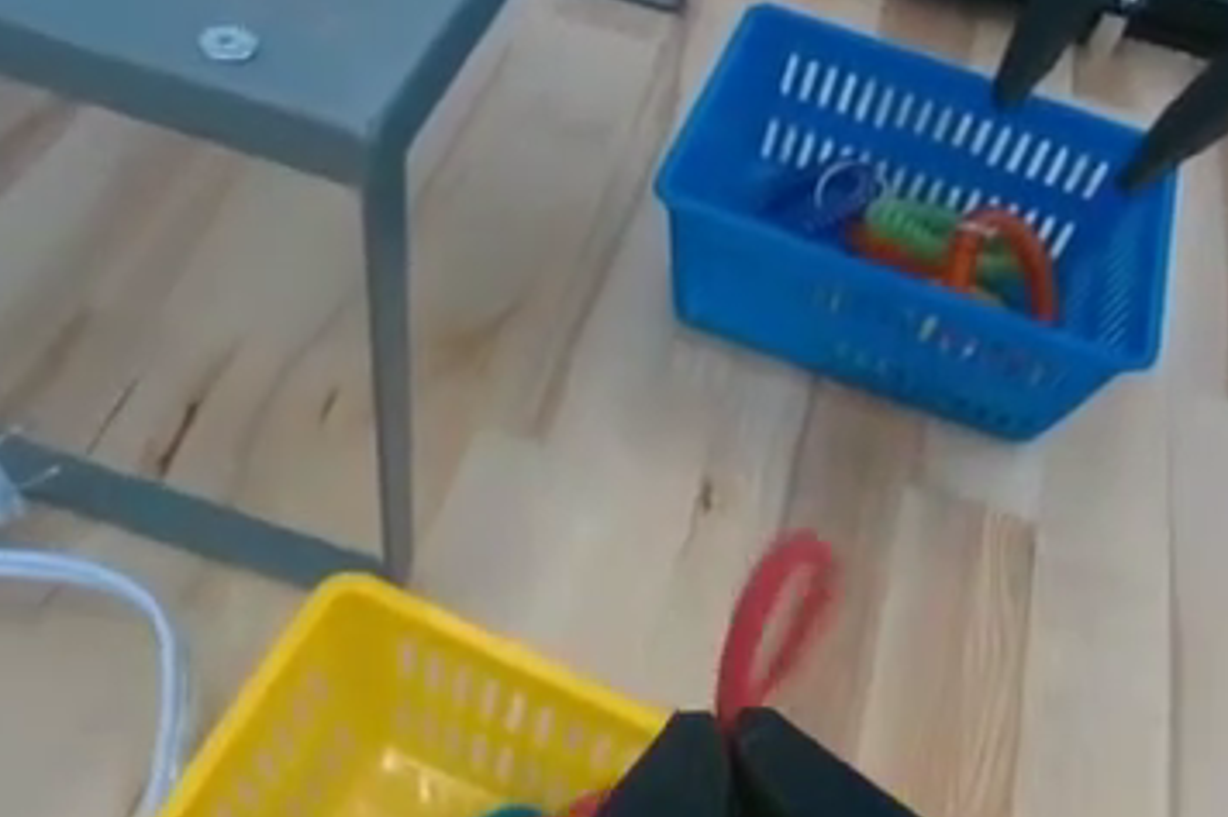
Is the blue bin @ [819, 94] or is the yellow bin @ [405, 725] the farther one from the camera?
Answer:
The blue bin
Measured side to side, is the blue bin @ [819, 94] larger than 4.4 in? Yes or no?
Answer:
Yes
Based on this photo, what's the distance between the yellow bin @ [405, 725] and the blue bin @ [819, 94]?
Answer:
269 mm
